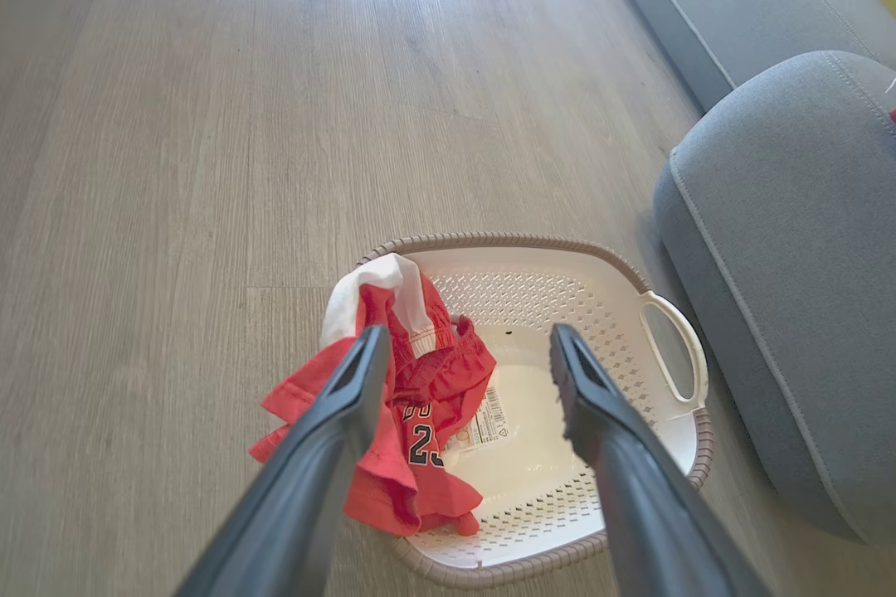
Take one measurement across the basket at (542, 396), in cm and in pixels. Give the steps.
Real size ~ 24.0 cm
Edge pixels: (523, 234), (562, 566)
Apparent size = sqrt((562 - 523)**2 + (566 - 234)**2) = 334 px
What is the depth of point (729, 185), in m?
0.52
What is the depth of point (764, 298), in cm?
48.4
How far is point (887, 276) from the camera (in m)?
0.38
